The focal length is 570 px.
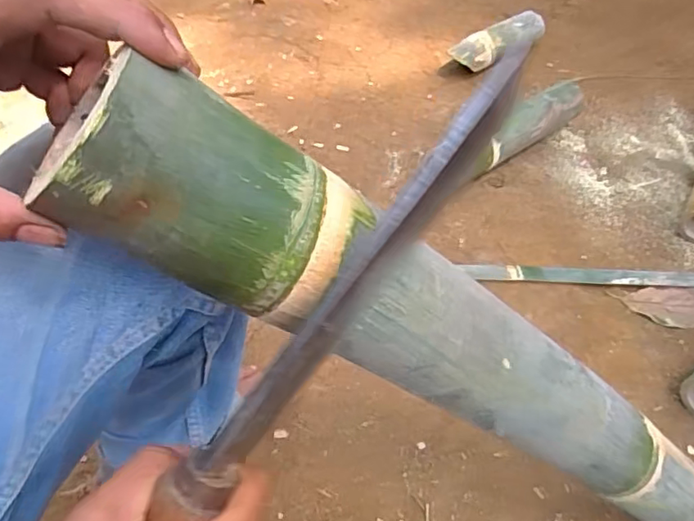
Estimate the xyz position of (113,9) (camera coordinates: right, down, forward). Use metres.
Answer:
(-0.080, -0.086, 0.200)

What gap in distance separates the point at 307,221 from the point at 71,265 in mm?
120

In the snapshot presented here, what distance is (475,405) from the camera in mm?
326

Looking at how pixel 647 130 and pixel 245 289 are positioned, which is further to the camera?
pixel 647 130

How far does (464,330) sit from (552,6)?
1.509 m

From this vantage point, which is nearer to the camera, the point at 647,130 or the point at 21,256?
the point at 21,256

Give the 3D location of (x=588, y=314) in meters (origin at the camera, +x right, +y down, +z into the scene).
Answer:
(0.346, 0.078, 0.806)

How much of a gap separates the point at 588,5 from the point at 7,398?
1682mm

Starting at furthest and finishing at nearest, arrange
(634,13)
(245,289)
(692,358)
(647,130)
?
(634,13) → (647,130) → (692,358) → (245,289)

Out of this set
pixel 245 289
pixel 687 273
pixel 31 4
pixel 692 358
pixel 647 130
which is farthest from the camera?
pixel 647 130

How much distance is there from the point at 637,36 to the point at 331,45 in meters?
0.760

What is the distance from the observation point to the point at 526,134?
3.357 ft

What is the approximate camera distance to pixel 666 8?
4.930ft

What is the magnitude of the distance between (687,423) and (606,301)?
19.4 cm

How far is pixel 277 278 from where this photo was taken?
0.792ft

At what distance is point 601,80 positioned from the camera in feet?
4.200

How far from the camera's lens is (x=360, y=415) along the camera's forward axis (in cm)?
68.7

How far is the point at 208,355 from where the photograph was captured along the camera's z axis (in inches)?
14.70

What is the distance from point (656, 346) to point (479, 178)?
1.313ft

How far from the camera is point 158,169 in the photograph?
0.207 m

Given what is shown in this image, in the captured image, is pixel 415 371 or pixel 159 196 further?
pixel 415 371

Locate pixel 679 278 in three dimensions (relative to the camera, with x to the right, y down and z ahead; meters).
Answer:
(0.503, 0.027, 0.847)

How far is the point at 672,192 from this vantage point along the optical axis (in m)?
1.004
